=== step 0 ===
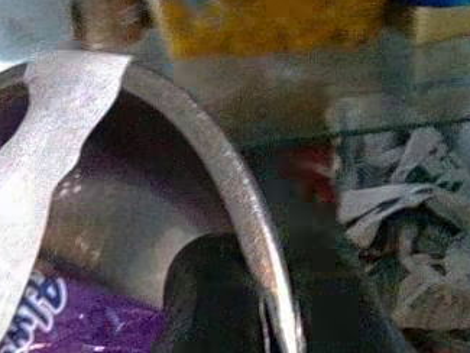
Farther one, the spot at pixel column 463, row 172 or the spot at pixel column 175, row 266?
the spot at pixel column 463, row 172
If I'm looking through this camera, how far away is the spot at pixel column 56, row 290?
0.113 metres
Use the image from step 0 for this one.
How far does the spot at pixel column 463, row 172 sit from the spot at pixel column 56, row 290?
0.328 metres
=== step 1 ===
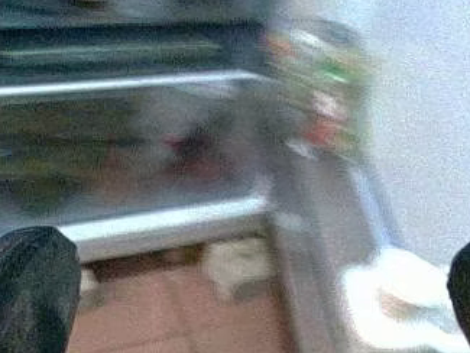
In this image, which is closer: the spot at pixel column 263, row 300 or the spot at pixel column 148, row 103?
the spot at pixel column 148, row 103
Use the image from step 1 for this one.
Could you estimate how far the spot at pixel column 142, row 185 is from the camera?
0.868 metres
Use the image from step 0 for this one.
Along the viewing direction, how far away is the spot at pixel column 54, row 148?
0.127 metres
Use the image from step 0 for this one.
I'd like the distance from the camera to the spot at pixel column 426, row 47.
0.376 metres
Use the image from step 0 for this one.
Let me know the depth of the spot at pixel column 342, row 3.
0.363 metres
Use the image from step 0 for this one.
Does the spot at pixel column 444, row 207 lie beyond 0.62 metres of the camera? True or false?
false
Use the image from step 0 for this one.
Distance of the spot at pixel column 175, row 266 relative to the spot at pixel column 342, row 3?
0.302 metres
